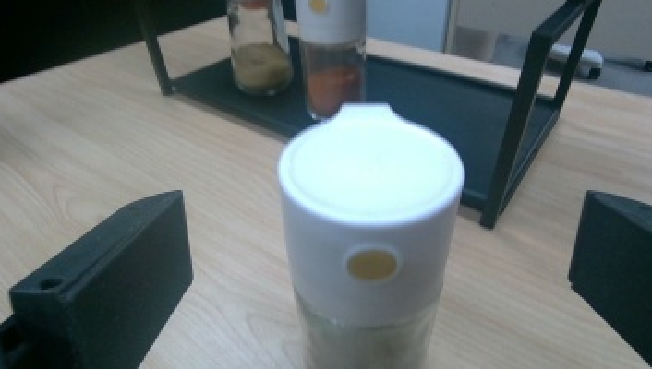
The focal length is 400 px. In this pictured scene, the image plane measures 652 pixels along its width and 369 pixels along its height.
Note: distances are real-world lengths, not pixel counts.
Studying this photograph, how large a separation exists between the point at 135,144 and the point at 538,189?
39.3 centimetres

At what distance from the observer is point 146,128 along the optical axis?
45.8 cm

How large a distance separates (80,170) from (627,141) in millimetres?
537

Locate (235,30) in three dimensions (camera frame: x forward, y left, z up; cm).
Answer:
(42.6, 9.5, 16.3)

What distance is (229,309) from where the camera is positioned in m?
0.25

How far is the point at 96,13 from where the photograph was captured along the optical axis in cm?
97.5

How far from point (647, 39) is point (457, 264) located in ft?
5.00

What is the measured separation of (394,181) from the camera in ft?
0.43

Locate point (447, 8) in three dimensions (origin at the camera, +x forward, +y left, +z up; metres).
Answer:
(1.675, -0.521, 0.754)

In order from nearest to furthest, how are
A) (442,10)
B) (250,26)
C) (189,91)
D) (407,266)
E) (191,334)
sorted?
1. (407,266)
2. (191,334)
3. (250,26)
4. (189,91)
5. (442,10)

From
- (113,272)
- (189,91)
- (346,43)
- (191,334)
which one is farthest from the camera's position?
(189,91)

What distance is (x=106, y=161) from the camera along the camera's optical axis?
403 mm

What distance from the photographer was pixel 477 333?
0.23 meters

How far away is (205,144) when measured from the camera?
1.378 feet

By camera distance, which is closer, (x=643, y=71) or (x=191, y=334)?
(x=191, y=334)

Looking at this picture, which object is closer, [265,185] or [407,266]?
[407,266]

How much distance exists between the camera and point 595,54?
1.94 meters

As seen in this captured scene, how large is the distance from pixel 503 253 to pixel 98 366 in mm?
264

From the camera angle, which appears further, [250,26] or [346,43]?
[250,26]

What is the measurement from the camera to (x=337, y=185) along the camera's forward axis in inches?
5.25

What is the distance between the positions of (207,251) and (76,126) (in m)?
0.29

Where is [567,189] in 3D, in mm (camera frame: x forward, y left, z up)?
(329, -205, -4)

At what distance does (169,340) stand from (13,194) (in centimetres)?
23.7
